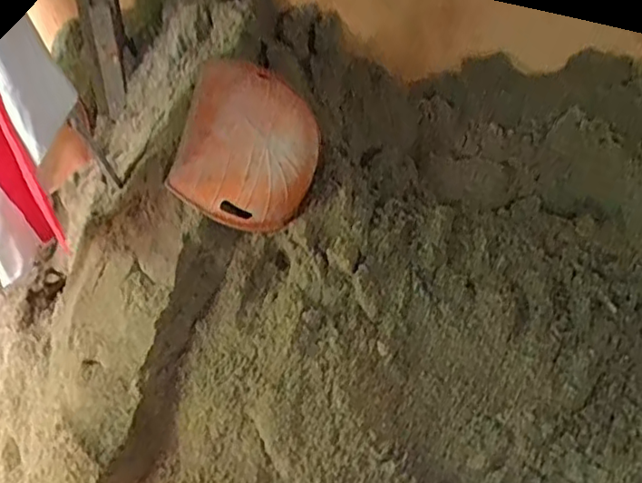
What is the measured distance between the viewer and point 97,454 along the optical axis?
1.414 meters

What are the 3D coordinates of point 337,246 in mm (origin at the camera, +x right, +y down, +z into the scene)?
(43, 13, 1574)

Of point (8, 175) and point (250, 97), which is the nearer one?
point (8, 175)

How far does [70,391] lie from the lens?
1.466m

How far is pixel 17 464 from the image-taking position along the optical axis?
1505mm

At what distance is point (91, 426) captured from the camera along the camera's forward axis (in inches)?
56.24

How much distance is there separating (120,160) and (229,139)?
15.24 inches

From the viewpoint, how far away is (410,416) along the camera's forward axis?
1.465 meters

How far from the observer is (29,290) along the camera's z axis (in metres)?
1.705

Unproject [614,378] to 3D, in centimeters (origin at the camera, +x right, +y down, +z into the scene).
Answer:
(71.7, 33.4, 150.5)

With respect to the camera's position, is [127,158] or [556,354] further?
[127,158]

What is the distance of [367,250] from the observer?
1.576 metres

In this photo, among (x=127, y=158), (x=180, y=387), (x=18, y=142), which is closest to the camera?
(x=18, y=142)

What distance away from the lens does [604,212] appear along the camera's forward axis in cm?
180.4

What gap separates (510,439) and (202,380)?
745mm

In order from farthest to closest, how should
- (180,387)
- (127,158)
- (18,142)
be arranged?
(127,158)
(180,387)
(18,142)

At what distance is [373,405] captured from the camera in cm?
145.8

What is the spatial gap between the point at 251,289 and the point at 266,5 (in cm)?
80.0

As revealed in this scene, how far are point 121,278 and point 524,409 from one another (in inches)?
40.74

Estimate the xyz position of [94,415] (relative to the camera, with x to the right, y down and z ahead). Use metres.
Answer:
(-0.528, 0.405, 1.435)

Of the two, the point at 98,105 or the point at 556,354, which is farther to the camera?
the point at 98,105

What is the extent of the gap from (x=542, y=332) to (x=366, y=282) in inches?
18.16

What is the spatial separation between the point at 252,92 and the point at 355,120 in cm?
43.9
